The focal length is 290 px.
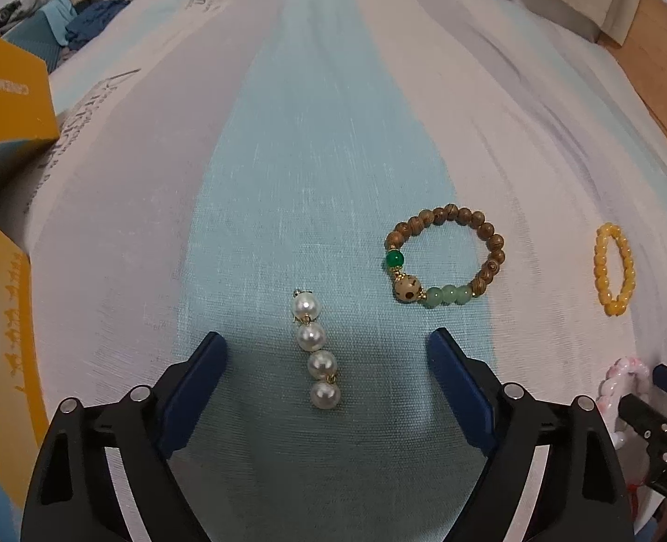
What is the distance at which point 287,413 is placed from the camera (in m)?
0.103

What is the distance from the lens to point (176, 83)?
212mm

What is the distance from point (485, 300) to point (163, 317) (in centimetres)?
15.3

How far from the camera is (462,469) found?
0.093 m

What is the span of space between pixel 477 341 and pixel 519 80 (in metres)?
0.372

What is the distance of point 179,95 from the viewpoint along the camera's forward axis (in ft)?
0.654

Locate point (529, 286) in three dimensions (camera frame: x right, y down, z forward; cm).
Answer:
(10.7, 0.9, 12.9)

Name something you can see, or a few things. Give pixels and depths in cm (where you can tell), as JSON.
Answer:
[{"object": "pearl strand", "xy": [315, 352]}, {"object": "striped cloth", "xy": [329, 142], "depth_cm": 16.6}]

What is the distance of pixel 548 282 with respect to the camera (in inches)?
5.15

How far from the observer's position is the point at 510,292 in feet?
0.417

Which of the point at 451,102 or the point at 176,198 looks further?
the point at 451,102

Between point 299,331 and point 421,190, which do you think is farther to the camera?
point 421,190

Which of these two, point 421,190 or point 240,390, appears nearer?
point 240,390

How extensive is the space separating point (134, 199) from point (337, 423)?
169mm

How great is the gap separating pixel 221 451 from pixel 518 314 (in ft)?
0.496

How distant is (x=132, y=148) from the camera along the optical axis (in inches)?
6.54

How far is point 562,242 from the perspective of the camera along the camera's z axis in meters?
0.143

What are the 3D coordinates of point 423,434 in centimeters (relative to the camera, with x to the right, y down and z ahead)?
(3.7, 6.8, 10.0)
